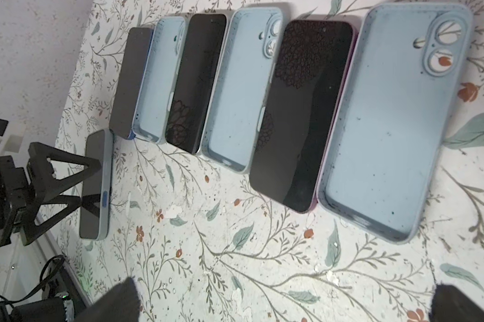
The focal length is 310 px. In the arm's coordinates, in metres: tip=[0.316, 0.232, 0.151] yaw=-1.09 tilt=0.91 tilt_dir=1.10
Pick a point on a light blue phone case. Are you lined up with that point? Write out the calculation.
Light blue phone case: pixel (166, 49)
Where the gripper would land if lowered straight down: (407, 250)
Error right in the picture ≈ -0.277 m
Error up in the picture ≈ 0.212 m
Picture right, in the arm's axes = (cos(yaw), sin(yaw)) = (cos(-1.09), sin(-1.09)) = (0.462, -0.887)
Picture up, in the arm's axes = (-sin(yaw), cos(yaw)) = (0.887, 0.462)
Move = error right × picture right + error up × picture up = -0.277 × (0.462, -0.887) + 0.212 × (0.887, 0.462) = (0.060, 0.344) m
New position = tip + move = (0.316, 0.232) + (0.060, 0.344) = (0.376, 0.576) m
Distance to move = √(0.060² + 0.344²) = 0.349 m
Lined up (within 0.02 m)? 0.349 ≥ 0.02, so no
